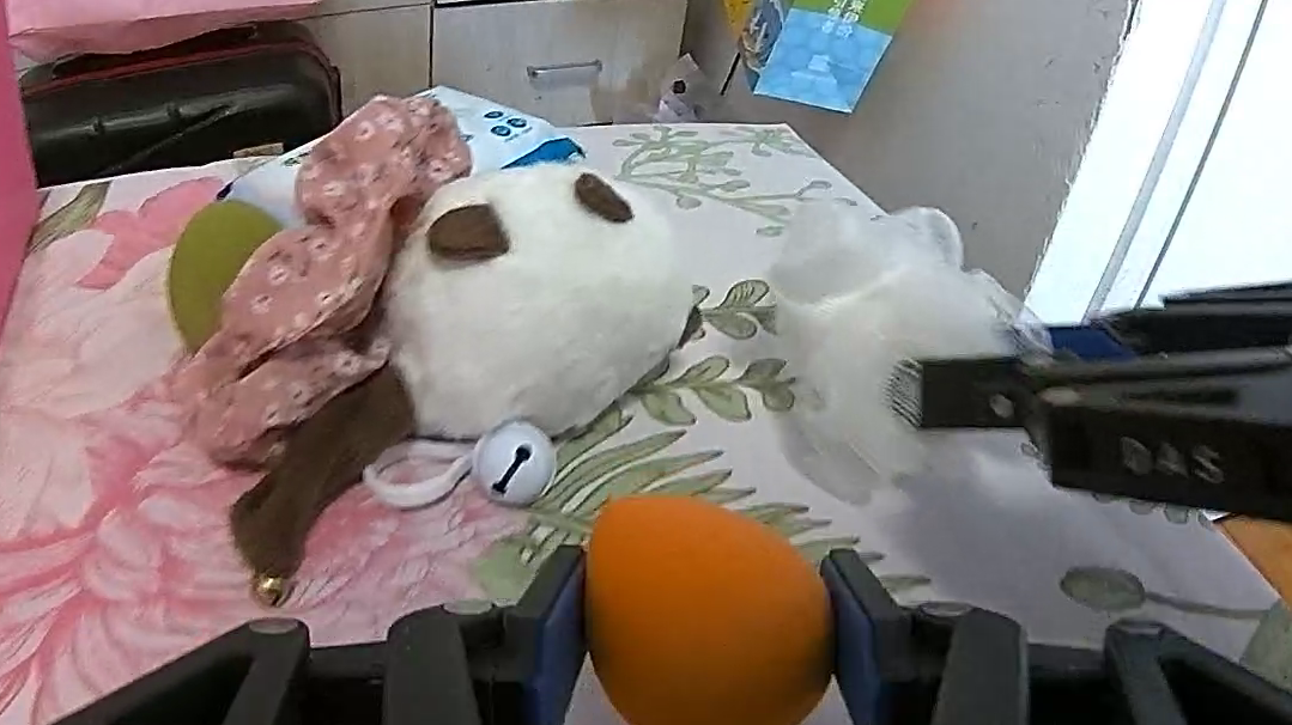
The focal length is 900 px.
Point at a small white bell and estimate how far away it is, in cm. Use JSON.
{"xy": [516, 467], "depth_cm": 21.7}
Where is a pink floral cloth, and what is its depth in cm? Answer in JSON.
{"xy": [319, 293], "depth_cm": 19.3}
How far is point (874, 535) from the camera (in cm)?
23.4
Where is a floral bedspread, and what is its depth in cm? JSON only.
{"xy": [91, 485], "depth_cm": 19.8}
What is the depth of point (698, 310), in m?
0.30
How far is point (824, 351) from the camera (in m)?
0.23
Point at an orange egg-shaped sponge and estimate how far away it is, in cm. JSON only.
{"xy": [705, 646], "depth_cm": 12.7}
